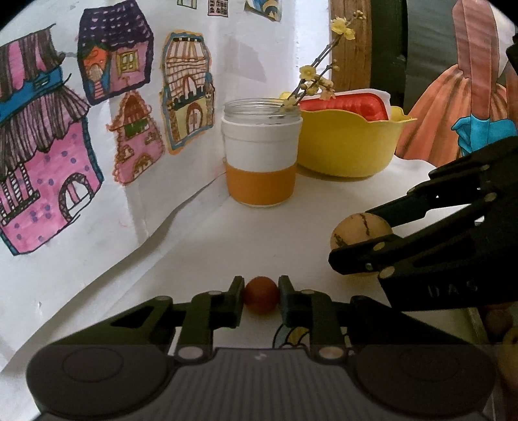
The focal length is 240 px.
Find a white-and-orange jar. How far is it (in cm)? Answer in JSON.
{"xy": [261, 132], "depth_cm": 20.6}
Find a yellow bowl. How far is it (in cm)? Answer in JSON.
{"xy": [339, 143], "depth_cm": 26.1}
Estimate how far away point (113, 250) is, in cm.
13.5
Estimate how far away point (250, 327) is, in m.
0.146
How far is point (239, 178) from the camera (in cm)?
24.3
